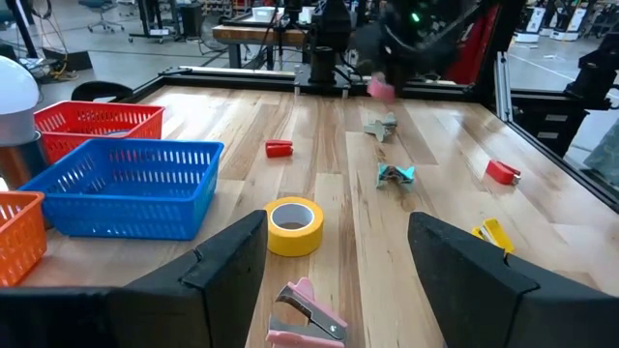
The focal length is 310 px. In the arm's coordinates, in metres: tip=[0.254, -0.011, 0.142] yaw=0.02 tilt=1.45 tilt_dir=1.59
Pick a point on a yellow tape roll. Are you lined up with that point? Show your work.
Yellow tape roll: pixel (295, 224)
Going straight down, the gripper lands: below the picture
Error right in the picture ≈ -0.021 m
Error up in the picture ≈ 0.175 m
Picture right, in the arm's axes = (cos(yaw), sin(yaw)) = (cos(0.02), sin(0.02)) = (1.000, 0.020)
Picture up, in the arm's axes = (-sin(yaw), cos(yaw)) = (-0.020, 1.000)
Move = error right * picture right + error up * picture up = -0.021 * (1.000, 0.020) + 0.175 * (-0.020, 1.000) = (-0.025, 0.175) m
Goal = tip + move = (0.254, -0.011) + (-0.025, 0.175) = (0.229, 0.164) m
Length of the move = sqrt((-0.025)^2 + 0.175^2) = 0.177 m
Lined up (within 0.02 m)? 0.177 >= 0.02, so no
